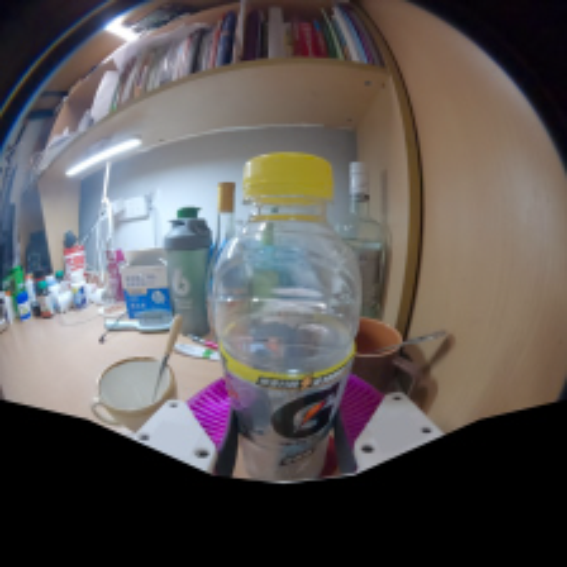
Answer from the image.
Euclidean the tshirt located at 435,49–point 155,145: no tshirt in this image
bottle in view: yes
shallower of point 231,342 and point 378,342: point 231,342
